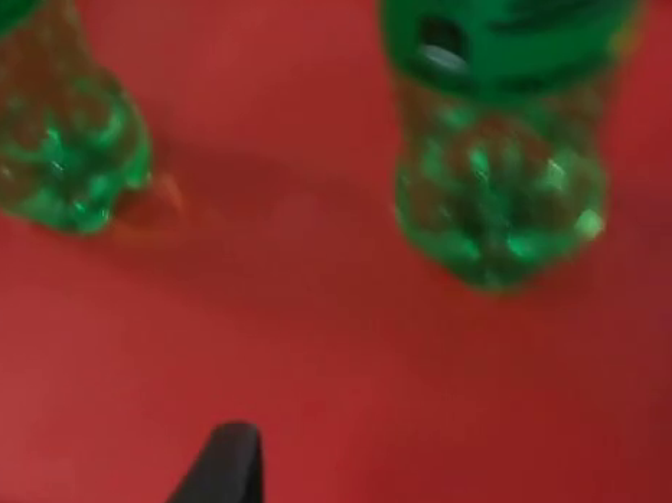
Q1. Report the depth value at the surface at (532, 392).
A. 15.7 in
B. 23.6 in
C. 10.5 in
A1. C

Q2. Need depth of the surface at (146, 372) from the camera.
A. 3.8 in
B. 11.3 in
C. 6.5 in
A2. B

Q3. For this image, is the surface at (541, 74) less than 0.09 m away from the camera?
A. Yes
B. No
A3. B

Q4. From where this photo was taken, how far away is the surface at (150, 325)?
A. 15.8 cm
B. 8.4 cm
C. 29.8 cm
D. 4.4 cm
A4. C

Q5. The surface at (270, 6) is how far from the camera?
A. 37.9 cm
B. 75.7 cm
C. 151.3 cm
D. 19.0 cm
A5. A

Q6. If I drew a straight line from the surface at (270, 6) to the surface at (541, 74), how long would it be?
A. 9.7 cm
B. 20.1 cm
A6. B

